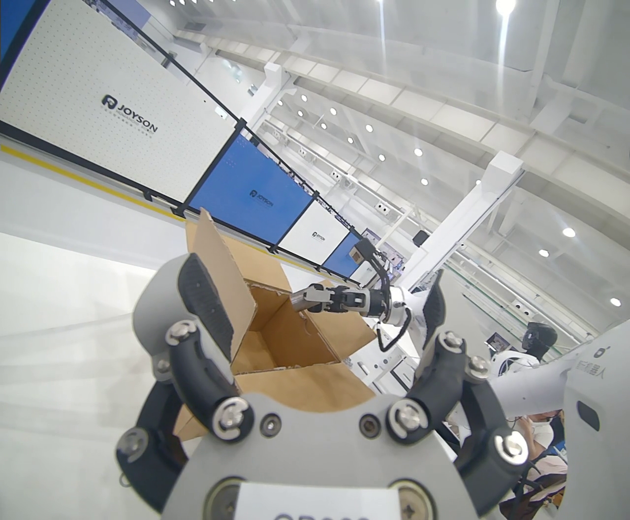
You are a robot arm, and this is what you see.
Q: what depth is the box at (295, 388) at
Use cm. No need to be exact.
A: 35 centimetres
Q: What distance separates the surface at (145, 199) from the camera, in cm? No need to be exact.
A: 222 centimetres
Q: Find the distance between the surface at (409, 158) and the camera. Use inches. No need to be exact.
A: 341 inches
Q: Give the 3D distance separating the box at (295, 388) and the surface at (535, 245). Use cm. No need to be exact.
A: 1122 centimetres
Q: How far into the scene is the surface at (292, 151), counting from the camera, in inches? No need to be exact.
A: 342 inches
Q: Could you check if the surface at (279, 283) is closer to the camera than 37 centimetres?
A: no
